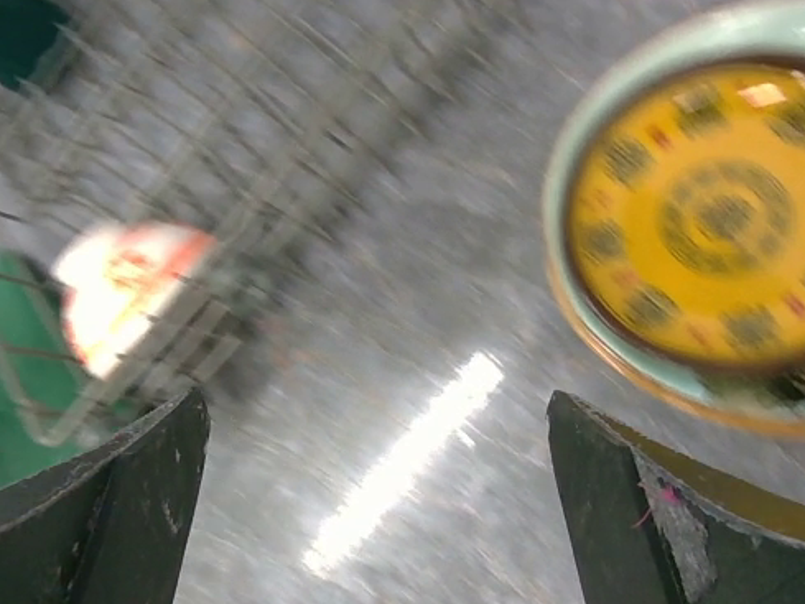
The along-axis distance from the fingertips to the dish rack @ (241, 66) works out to 386 millimetres.
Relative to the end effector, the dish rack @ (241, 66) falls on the left.
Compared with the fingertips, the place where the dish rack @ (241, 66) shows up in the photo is higher.
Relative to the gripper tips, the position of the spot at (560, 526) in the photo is lower.
